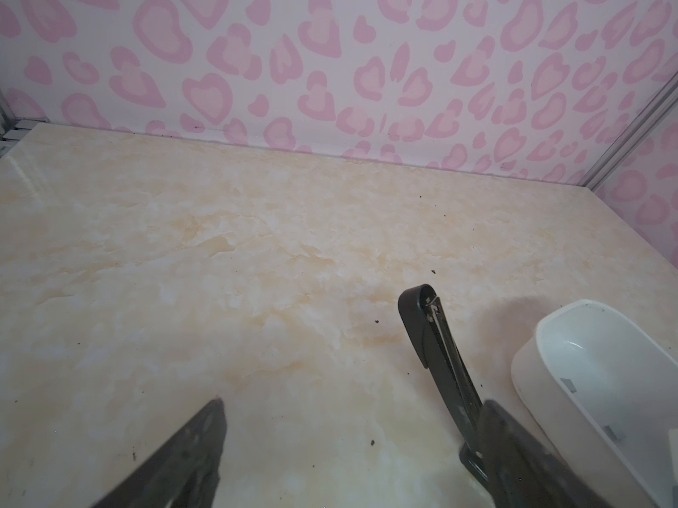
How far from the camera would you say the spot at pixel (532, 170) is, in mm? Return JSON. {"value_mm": 681}
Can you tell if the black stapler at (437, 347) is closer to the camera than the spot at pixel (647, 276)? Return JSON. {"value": true}
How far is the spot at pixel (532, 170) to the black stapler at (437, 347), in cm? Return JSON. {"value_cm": 66.2}
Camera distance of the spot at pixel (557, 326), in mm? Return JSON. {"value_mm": 349}
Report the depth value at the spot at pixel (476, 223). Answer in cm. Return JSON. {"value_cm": 49.5}
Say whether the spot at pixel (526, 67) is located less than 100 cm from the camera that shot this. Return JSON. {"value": true}
